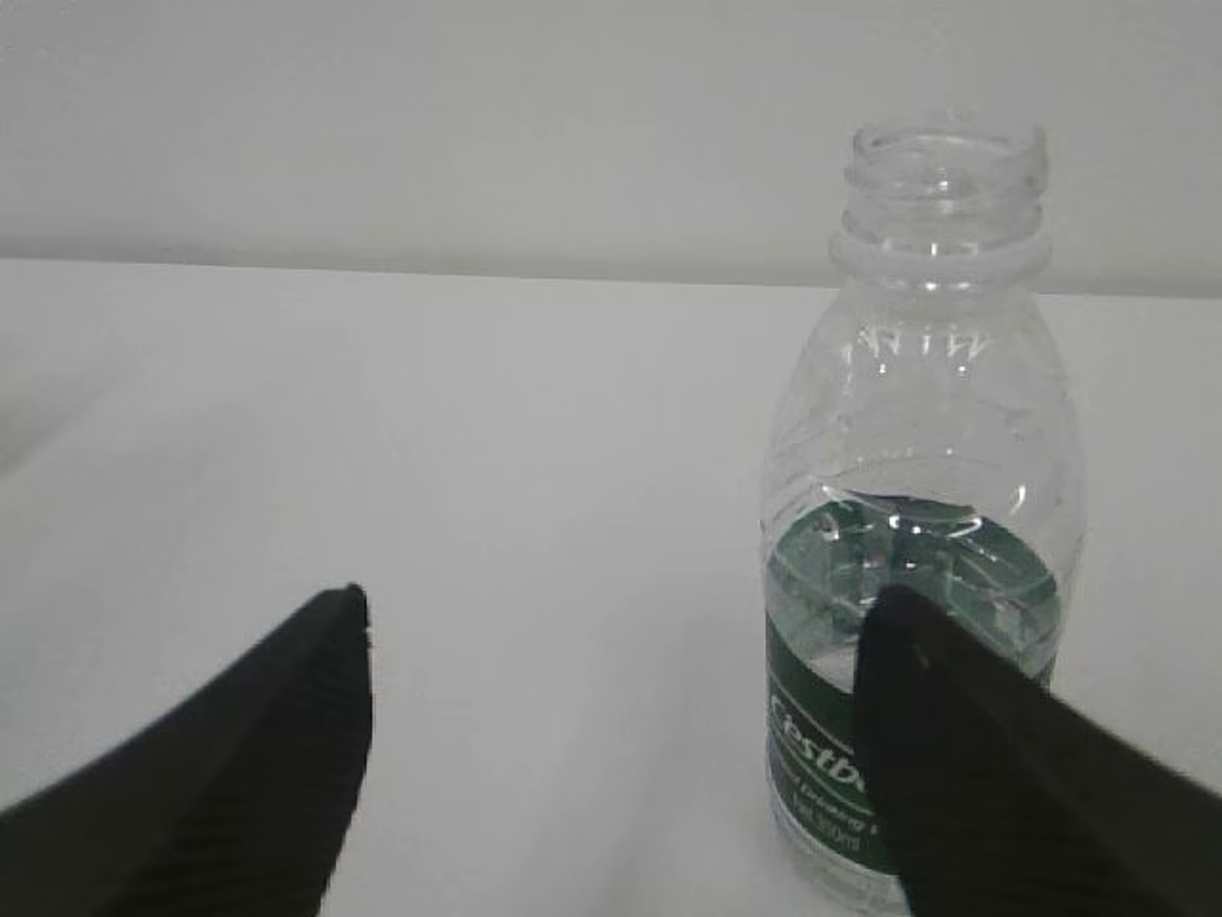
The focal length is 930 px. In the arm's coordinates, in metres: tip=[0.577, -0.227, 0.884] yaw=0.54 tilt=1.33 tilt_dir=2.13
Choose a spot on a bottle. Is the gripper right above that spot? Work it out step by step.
Bottle: at (948, 442)
Where the gripper would land: below the picture
Offset right in the picture ~ 0.124 m
Offset up in the picture ~ 0.193 m
Picture right, in the arm's axes = (cos(yaw), sin(yaw)) = (cos(0.54), sin(0.54)) = (0.858, 0.514)
Picture up, in the arm's axes = (-sin(yaw), cos(yaw)) = (-0.514, 0.858)
Move = offset right * picture right + offset up * picture up = 0.124 * (0.858, 0.514) + 0.193 * (-0.514, 0.858) = (0.007, 0.229) m
Goal = tip + move = (0.577, -0.227) + (0.007, 0.229) = (0.584, 0.002) m
Length of the move = sqrt(0.007**2 + 0.229**2) = 0.229 m
Lined up (within 0.02 m)? 0.229 >= 0.02, so no
